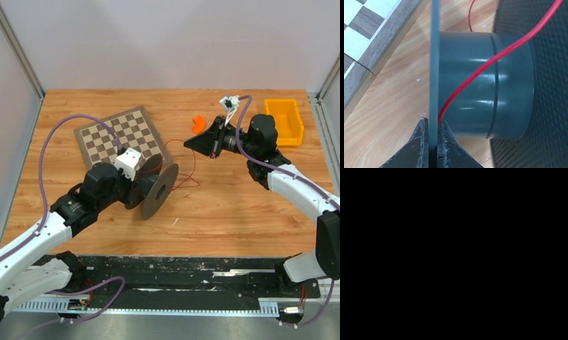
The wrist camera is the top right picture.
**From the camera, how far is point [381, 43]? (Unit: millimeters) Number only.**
281

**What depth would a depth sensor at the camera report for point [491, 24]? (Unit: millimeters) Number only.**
321

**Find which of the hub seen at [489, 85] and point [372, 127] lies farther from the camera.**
point [372, 127]

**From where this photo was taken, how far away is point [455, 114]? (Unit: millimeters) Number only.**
164

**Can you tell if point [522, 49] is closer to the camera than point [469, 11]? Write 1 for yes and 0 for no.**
1

